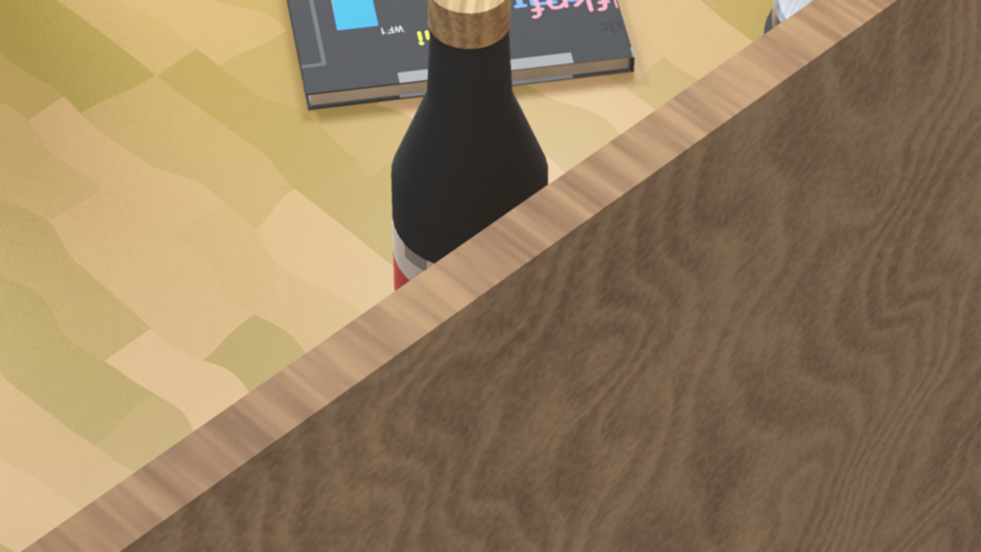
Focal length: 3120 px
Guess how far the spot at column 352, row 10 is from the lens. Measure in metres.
1.44 metres
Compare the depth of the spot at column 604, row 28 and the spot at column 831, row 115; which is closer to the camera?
the spot at column 831, row 115
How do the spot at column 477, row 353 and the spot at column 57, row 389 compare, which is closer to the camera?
the spot at column 477, row 353
